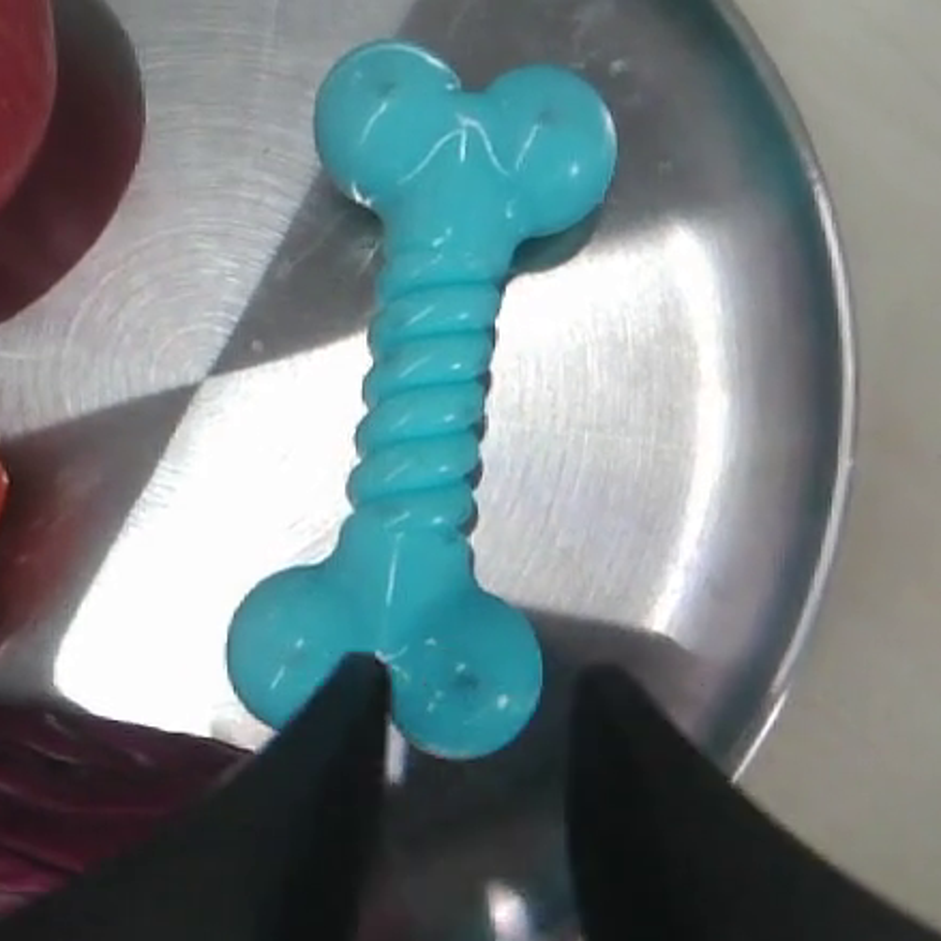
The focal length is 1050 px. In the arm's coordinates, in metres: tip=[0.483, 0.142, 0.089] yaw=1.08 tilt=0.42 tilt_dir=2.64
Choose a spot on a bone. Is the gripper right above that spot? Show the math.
Bone: pixel (464, 172)
Where the gripper would land: (456, 681)
Error right in the image ≈ -0.001 m
Error up in the image ≈ 0.095 m
Image right, in the arm's axes = (cos(yaw), sin(yaw)) = (cos(1.08), sin(1.08)) = (0.471, 0.882)
Image up, in the arm's axes = (-sin(yaw), cos(yaw)) = (-0.882, 0.471)
Move = error right × image right + error up × image up = -0.001 × (0.471, 0.882) + 0.095 × (-0.882, 0.471) = (-0.084, 0.044) m
Goal = tip + move = (0.483, 0.142) + (-0.084, 0.044) = (0.399, 0.186) m
Distance to move = √((-0.084)² + 0.044²) = 0.095 m
Lined up (within 0.02 m)? 0.095 ≥ 0.02, so no
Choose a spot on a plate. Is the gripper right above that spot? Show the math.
Plate: pixel (153, 322)
Where the gripper would land: (456, 681)
Error right in the image ≈ -0.063 m
Error up in the image ≈ 0.069 m
Image right, in the arm's axes = (cos(yaw), sin(yaw)) = (cos(1.08), sin(1.08)) = (0.471, 0.882)
Image up, in the arm's axes = (-sin(yaw), cos(yaw)) = (-0.882, 0.471)
Move = error right × image right + error up × image up = -0.063 × (0.471, 0.882) + 0.069 × (-0.882, 0.471) = (-0.091, -0.023) m
Goal = tip + move = (0.483, 0.142) + (-0.091, -0.023) = (0.392, 0.119) m
Distance to move = √((-0.091)² + (-0.023)²) = 0.094 m
Lined up (within 0.02 m)? 0.094 ≥ 0.02, so no
